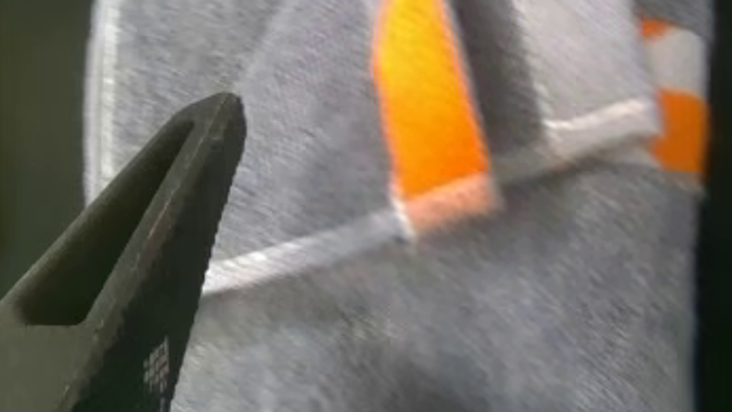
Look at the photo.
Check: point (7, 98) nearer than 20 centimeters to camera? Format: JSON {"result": false}
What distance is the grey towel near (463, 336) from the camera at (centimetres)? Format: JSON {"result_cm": 14.3}
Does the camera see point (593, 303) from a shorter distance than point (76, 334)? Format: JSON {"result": false}
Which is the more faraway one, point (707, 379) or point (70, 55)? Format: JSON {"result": "point (70, 55)"}
